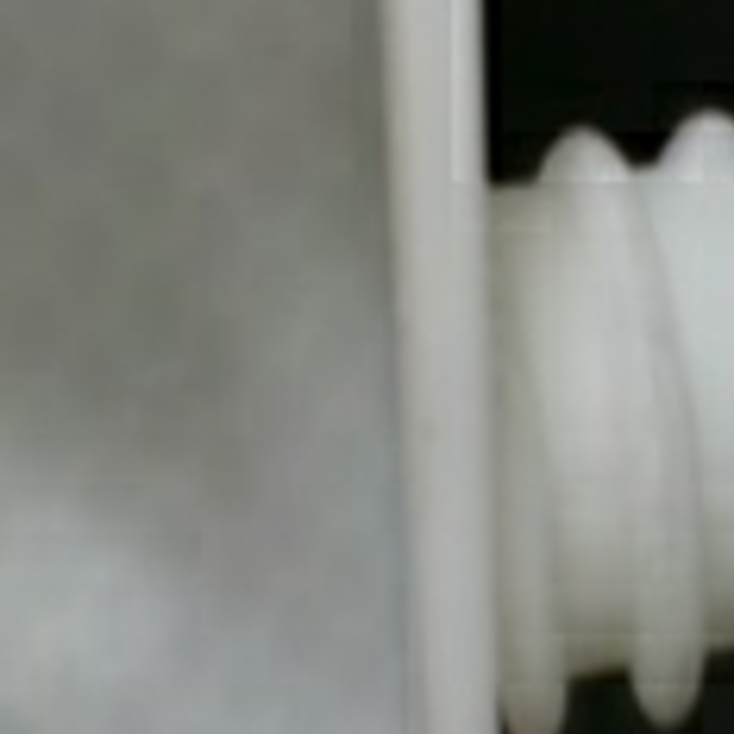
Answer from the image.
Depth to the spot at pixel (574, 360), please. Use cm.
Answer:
6.3 centimetres.
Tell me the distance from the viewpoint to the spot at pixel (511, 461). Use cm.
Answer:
6.3 centimetres.
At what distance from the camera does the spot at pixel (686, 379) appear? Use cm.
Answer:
6.2 centimetres.
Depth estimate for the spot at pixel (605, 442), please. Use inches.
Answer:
2.5 inches.
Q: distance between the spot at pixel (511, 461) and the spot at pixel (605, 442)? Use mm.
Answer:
6 millimetres.
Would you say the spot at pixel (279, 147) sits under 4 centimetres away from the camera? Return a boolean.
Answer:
False
